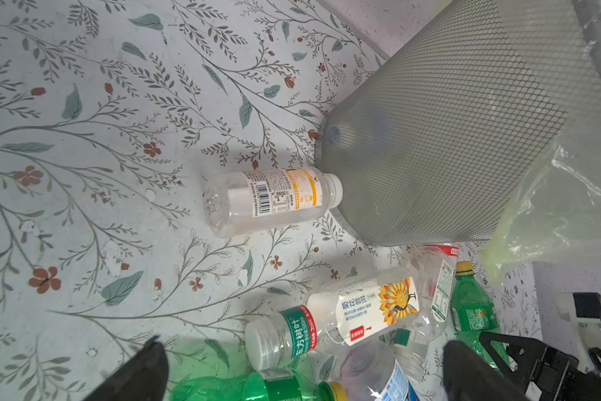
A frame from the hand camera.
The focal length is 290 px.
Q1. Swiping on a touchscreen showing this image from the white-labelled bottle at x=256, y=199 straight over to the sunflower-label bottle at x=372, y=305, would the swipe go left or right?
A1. right

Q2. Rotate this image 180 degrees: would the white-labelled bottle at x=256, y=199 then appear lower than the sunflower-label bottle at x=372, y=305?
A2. yes

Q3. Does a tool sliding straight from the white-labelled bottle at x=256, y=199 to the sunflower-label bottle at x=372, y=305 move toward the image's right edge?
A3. yes

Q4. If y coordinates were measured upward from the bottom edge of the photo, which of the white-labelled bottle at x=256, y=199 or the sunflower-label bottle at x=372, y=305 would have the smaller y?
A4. the sunflower-label bottle

